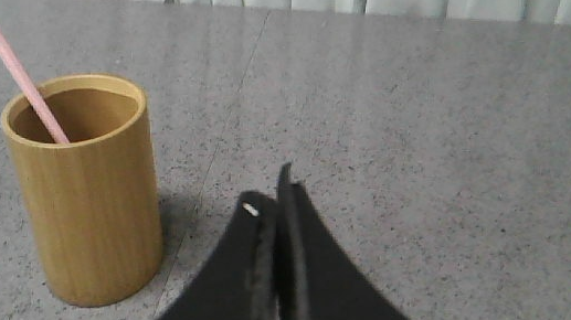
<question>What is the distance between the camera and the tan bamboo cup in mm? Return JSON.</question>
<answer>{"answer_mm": 308}</answer>
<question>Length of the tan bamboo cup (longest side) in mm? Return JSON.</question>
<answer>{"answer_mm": 149}</answer>
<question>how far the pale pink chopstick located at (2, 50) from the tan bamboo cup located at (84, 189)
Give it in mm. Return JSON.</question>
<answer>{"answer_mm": 96}</answer>
